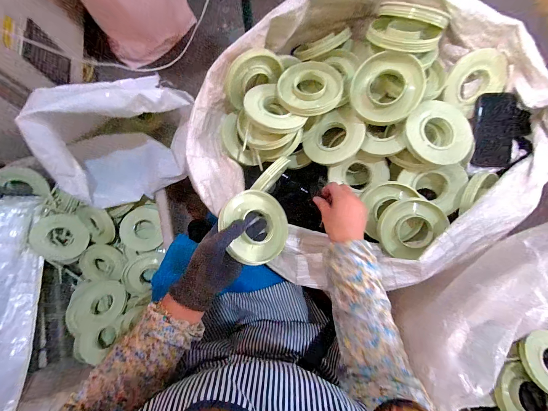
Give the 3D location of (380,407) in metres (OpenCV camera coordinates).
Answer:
(0.124, 0.236, 0.272)

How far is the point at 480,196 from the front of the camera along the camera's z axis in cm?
46.5

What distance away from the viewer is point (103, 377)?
29.8cm

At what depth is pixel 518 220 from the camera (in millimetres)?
443

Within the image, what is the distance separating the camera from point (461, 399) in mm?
281

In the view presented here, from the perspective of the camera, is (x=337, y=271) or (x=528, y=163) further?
(x=528, y=163)

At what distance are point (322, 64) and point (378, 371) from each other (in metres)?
0.55

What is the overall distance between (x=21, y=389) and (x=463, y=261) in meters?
1.00

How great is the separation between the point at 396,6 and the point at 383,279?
19.91 inches

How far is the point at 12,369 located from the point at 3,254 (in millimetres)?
282

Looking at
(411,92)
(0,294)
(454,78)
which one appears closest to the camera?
(411,92)

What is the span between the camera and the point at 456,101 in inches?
20.63

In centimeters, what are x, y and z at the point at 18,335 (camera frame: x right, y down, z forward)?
(-63.4, 32.3, 57.9)

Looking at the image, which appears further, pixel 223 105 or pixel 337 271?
pixel 223 105

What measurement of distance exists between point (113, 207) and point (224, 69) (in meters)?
0.51

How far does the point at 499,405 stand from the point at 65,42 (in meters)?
1.67

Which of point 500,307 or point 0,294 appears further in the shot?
point 0,294

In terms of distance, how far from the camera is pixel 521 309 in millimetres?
315

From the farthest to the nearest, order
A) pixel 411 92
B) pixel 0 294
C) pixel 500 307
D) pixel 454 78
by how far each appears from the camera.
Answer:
pixel 0 294 > pixel 454 78 > pixel 411 92 > pixel 500 307

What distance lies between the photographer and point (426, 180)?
0.52 m

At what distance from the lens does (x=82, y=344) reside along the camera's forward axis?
660mm

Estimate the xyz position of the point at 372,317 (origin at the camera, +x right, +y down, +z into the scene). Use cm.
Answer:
(14.2, 16.2, 33.8)

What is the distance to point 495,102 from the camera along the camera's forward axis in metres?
0.51
